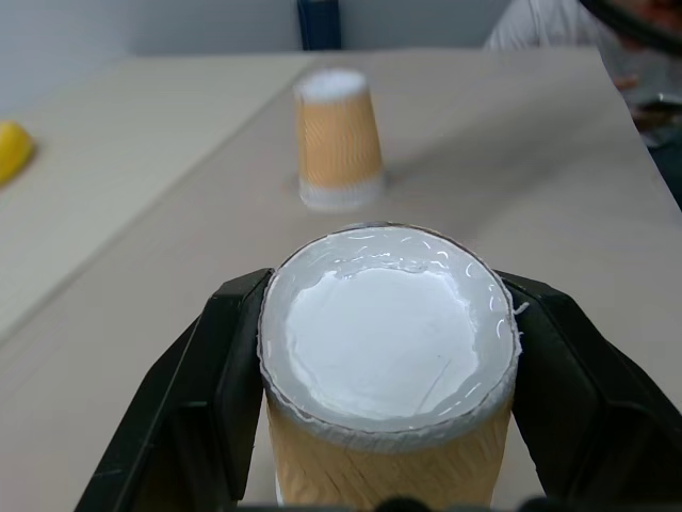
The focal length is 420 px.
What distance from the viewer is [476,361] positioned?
72 mm

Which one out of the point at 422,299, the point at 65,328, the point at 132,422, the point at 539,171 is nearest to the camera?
the point at 132,422

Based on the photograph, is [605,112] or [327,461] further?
[605,112]

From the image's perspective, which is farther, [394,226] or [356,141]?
[356,141]

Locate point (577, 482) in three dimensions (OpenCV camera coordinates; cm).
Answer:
(3.7, 3.6, 6.5)

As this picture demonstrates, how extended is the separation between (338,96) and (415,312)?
225mm

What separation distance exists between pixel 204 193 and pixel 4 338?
17.2 centimetres

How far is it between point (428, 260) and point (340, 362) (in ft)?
0.099

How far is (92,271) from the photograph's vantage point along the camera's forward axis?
29.2 cm

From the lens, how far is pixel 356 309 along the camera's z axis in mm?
84

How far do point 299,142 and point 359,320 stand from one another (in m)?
0.249

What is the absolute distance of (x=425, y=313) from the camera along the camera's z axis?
0.082 m

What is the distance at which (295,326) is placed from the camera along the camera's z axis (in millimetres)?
80

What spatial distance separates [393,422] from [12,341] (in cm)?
27.7

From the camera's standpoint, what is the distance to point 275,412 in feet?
0.244

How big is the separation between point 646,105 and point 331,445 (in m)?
1.021

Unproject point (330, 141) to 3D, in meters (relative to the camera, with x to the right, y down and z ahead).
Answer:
(-0.007, -0.079, 0.289)

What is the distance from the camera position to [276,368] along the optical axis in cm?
7.4

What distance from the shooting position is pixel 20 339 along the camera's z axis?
24.9 centimetres

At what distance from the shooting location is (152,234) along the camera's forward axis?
31.9 cm

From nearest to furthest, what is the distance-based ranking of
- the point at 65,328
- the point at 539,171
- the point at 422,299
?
the point at 422,299, the point at 65,328, the point at 539,171

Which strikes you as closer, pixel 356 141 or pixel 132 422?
pixel 132 422

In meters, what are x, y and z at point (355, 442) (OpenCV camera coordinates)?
(0.002, 0.029, 0.066)
